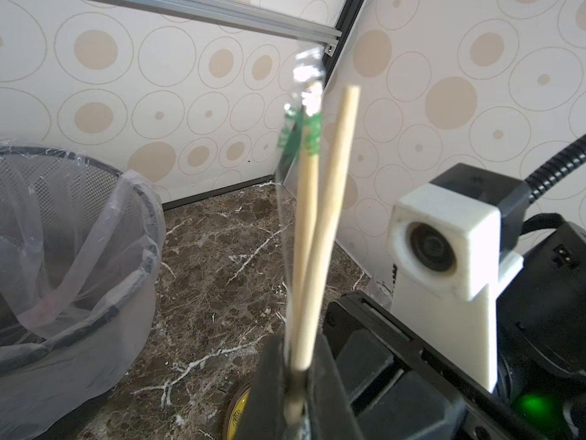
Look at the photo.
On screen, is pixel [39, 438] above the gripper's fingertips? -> No.
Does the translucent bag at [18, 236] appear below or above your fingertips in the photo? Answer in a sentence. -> The translucent bag at [18, 236] appears above the fingertips in the photo.
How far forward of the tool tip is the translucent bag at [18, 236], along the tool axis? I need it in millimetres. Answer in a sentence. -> The translucent bag at [18, 236] lies ahead of the gripper tips, along the gripper axis, by 229 mm.
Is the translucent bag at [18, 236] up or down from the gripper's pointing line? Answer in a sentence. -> For pointing at the translucent bag at [18, 236], the required vertical shift in the end effector's frame is down.
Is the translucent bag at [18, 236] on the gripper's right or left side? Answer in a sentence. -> The translucent bag at [18, 236] lies to the gripper's left.
